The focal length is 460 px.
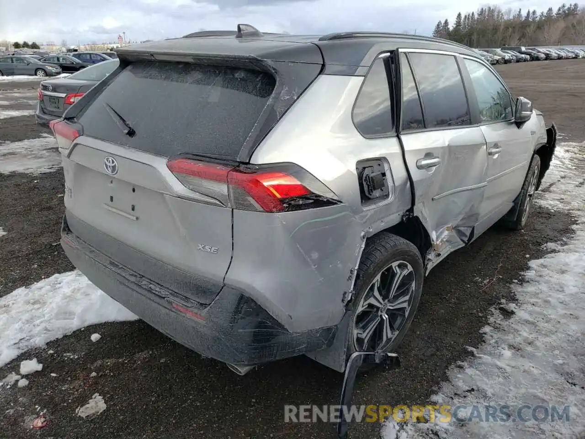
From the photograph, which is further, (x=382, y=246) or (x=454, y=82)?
(x=454, y=82)

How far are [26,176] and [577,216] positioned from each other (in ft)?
24.0

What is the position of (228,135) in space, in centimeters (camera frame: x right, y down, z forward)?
(-28, -37, 206)

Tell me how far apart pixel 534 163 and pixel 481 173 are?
5.65 feet

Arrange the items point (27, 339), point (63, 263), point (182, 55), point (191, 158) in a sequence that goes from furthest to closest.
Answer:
point (63, 263) > point (27, 339) > point (182, 55) > point (191, 158)

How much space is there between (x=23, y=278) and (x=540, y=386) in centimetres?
378

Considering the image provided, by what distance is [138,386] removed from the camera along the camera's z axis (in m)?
2.61

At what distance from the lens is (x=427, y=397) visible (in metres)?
2.57

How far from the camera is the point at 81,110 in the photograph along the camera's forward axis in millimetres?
2811

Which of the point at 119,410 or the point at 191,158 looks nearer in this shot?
the point at 191,158

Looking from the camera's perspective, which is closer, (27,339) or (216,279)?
(216,279)

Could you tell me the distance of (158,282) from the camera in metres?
2.25

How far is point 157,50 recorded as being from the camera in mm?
2551

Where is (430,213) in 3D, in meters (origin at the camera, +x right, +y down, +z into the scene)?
(0.86, -0.04, 2.90)

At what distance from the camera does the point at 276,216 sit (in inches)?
75.1

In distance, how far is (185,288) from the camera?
6.98ft

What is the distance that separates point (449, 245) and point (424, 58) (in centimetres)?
131

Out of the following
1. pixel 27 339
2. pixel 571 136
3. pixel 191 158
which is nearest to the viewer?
pixel 191 158

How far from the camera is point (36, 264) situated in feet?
13.1

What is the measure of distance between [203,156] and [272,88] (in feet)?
1.46

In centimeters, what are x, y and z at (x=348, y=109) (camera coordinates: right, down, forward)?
(28, -54, 227)

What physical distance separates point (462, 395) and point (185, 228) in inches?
70.1

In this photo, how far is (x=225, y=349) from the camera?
6.67 feet
